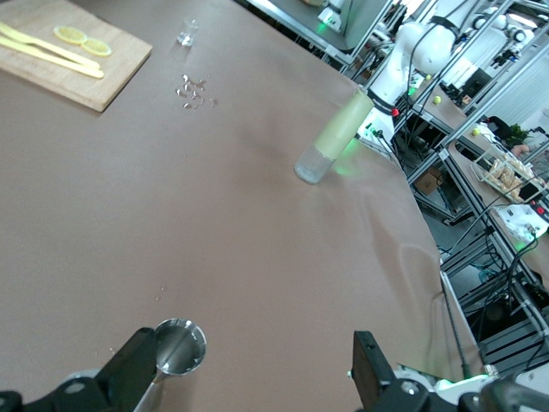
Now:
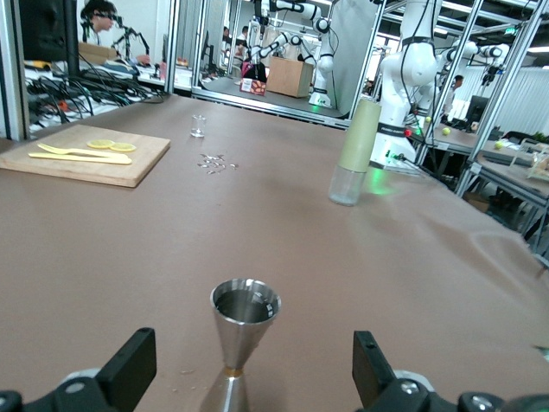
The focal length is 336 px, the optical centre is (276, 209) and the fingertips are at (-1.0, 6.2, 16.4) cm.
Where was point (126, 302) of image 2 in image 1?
[74, 269]
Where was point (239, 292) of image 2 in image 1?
[178, 328]
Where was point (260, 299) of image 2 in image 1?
[193, 339]
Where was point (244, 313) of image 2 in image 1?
[177, 346]
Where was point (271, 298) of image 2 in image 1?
[202, 341]
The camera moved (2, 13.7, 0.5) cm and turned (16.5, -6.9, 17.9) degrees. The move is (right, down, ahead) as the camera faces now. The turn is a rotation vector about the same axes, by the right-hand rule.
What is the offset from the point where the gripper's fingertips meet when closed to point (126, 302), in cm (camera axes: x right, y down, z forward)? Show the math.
Same point in image 1: (74, 269)
Lens distortion: small
Corrected for the turn = (74, 269) rotated by (-16.5, 6.9, -17.9) degrees = (149, 428)
Disparity in y = 428 - 302 = 126 px
Pixels from centre = 428 - 209 = 219 px
Depth = (focal length * move down - pixels from centre * move ahead) / disparity = (336 * 13.7 - 219 * 0.5) / 126 = (4603.2 - 109.5) / 126 = 4493.7 / 126 = 35.7 cm
Right of the camera ≈ -16.1 cm
Down from the camera ≈ 9.9 cm
From the fingertips = (right, down, depth) - fingertips = (-16.1, 9.9, 35.7) - (-1.0, 6.2, 16.4) = (-15.1, 3.7, 19.3) cm
If I closed now, would that point be between the fingertips? no
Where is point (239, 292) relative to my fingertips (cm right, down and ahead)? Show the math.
Same point in image 1: (178, 328)
Lens distortion: small
Corrected for the turn = (178, 328) rotated by (-16.5, 6.9, -17.9) degrees = (271, 471)
Disparity in y = 471 - 292 = 179 px
Pixels from centre = 471 - 209 = 262 px
Depth = (focal length * move down - pixels from centre * move ahead) / disparity = (336 * 13.7 - 262 * 0.5) / 179 = (4603.2 - 131) / 179 = 4472.2 / 179 = 25.0 cm
Right of the camera = (x - centre x) * depth / focal length = (239 - 276) * 25.0 / 336 = -2.8 cm
Down from the camera = (y - centre y) * depth / focal length = (292 - 209) * 25.0 / 336 = 6.2 cm
From the fingertips = (right, down, depth) - fingertips = (-2.8, 6.2, 25.0) - (-1.0, 6.2, 16.4) = (-1.8, 0.0, 8.6) cm
If I closed now, would that point be between the fingertips? no
